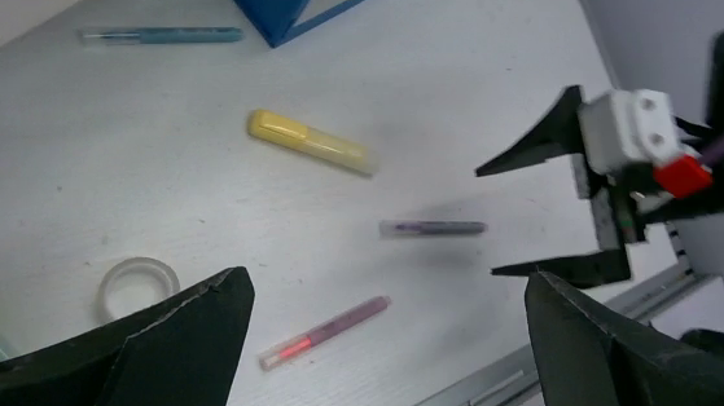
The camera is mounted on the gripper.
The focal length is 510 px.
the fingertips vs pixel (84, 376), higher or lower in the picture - Higher
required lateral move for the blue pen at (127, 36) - Left
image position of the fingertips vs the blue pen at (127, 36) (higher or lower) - Lower
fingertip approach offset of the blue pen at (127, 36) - 27.2 cm
